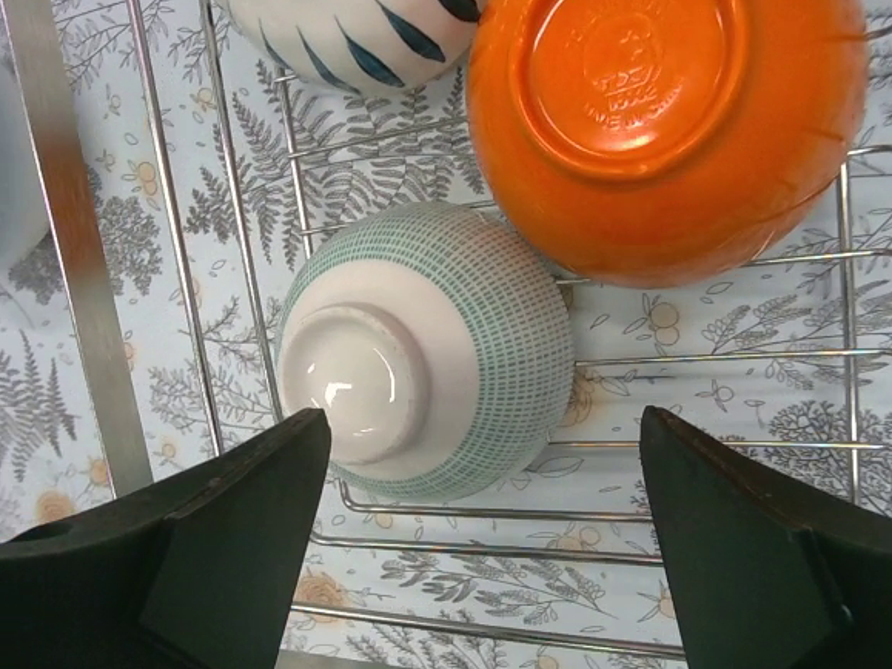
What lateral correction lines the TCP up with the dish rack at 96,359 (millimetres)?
Around 114 millimetres left.
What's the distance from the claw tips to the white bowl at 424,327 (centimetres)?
That's about 3.9 centimetres.
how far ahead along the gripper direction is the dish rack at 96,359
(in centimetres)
Around 2.7 centimetres to go.
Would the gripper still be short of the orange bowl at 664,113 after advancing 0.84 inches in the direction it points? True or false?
true
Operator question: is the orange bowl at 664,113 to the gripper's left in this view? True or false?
false
